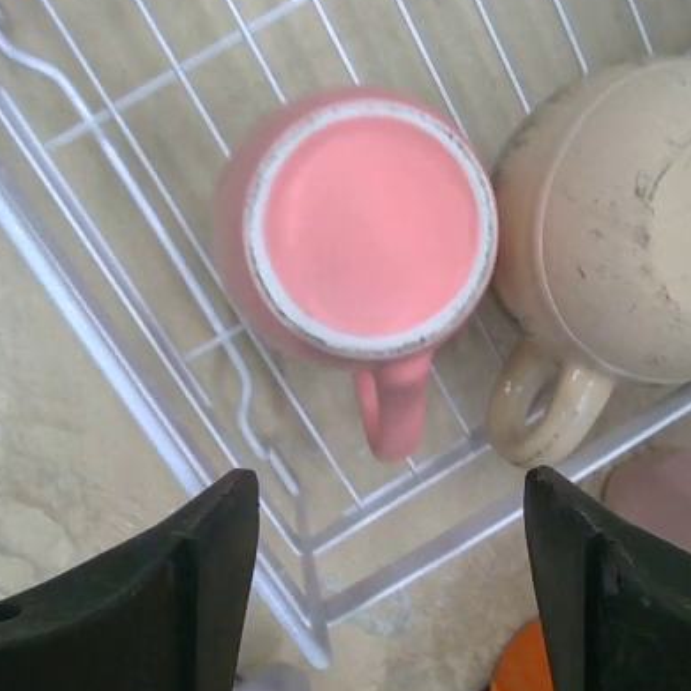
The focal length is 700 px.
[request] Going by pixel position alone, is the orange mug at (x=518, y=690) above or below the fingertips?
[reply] Below
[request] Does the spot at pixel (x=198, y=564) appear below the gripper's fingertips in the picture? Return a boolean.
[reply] True
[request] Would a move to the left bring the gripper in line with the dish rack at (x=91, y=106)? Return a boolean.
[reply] True
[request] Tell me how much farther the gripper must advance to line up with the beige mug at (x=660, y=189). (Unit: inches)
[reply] 2.9 in
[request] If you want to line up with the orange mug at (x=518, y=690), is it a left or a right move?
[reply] Right
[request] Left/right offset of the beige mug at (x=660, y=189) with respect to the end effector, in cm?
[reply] 6.9 cm to the right
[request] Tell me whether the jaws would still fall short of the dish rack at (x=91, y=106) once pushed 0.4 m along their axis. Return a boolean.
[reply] False
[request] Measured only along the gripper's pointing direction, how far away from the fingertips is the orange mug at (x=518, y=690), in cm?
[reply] 2.1 cm
